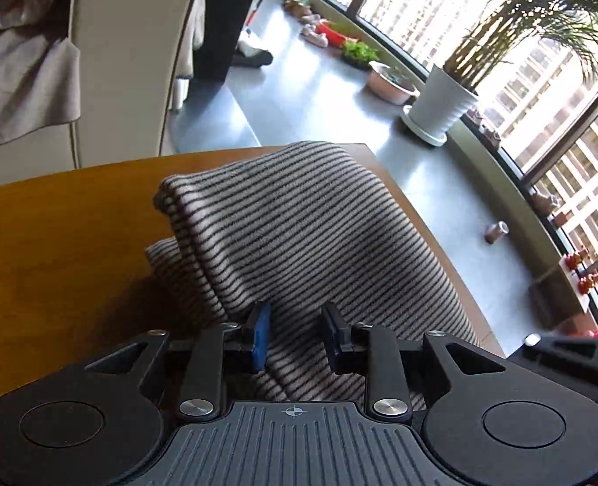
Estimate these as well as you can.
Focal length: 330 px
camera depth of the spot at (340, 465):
4.7 cm
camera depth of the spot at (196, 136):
106.0 cm
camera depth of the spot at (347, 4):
232.9 cm
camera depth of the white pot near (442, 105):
151.9 cm
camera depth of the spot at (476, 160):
172.2 cm
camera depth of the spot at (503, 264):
139.0 cm
